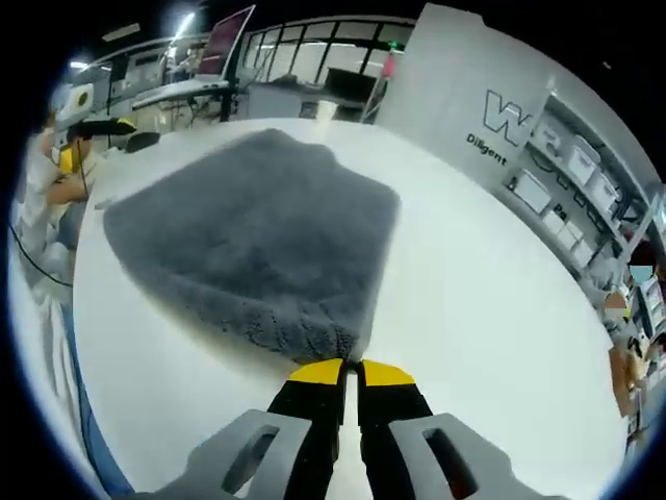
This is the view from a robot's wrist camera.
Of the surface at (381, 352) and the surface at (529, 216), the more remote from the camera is the surface at (529, 216).
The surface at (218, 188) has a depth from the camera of 231 mm.
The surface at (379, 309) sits 209 mm from the camera.
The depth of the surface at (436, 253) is 308 mm.
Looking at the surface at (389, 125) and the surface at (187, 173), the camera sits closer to the surface at (187, 173).
